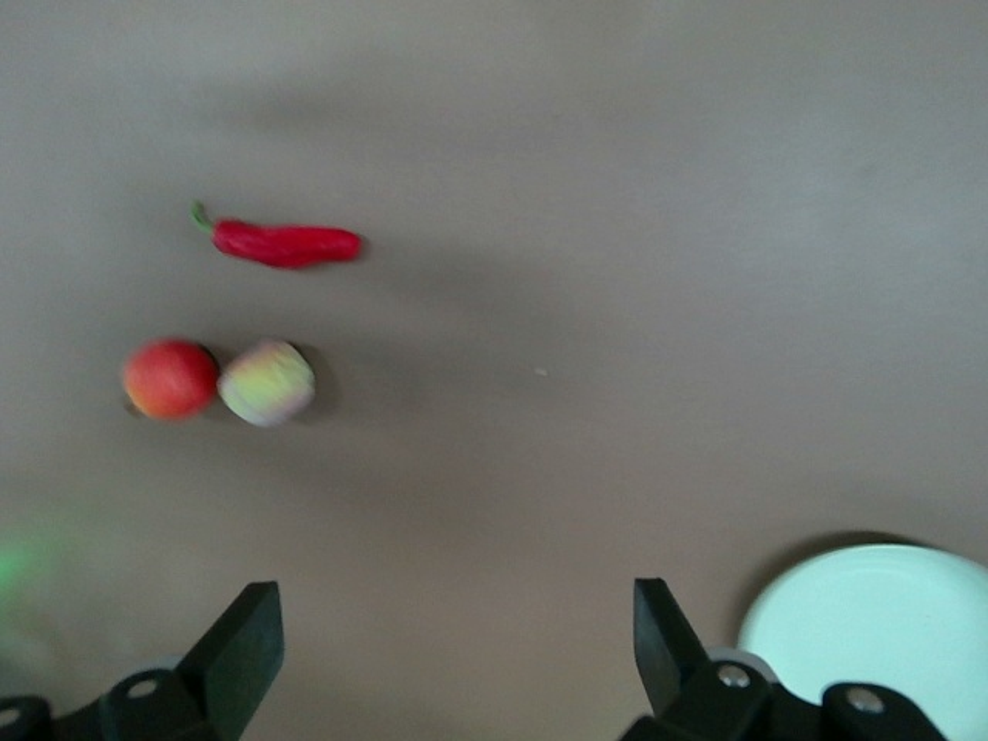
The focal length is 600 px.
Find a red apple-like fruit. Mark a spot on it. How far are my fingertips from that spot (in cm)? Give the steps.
Where the fingertips would meet: pixel (458, 590), depth ≈ 16.4 cm
Red apple-like fruit: pixel (173, 374), depth ≈ 55.6 cm
Forward = object depth - fingertip depth = 55.6 - 16.4 = 39.2 cm
Right of the fingertips ≈ -29.2 cm
Down from the fingertips ≈ -5.8 cm
Distance = sqrt(forward^2 + right^2 + down^2) = sqrt(39.2^2 + (-29.2)^2 + (-5.8)^2) = 49.2 cm
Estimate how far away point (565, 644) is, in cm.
59.9
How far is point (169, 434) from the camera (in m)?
0.643
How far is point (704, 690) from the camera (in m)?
0.101
